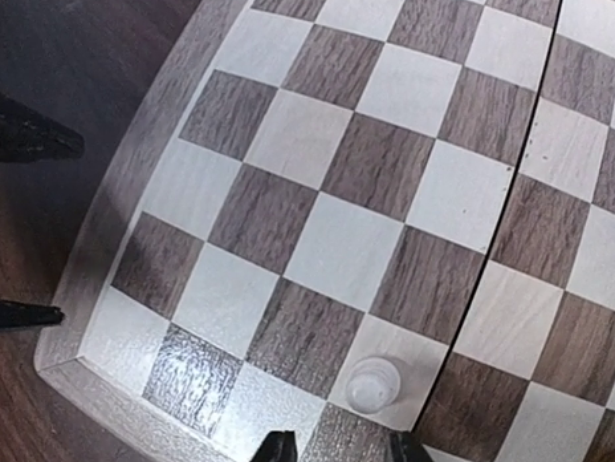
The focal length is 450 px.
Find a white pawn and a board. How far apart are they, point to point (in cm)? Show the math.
White pawn: at (374, 379), depth ≈ 13.2 cm
Board: at (424, 166), depth ≈ 14.5 cm
Difference across the image ≈ 6.8 cm
Depth difference = 14.5 − 13.2 = 1.3 cm
Total distance = √(difference across the image² + depth difference²) = √(6.8² + 1.3²) = 6.9 cm
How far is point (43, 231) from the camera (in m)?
0.191
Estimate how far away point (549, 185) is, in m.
0.137
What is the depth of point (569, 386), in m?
0.122
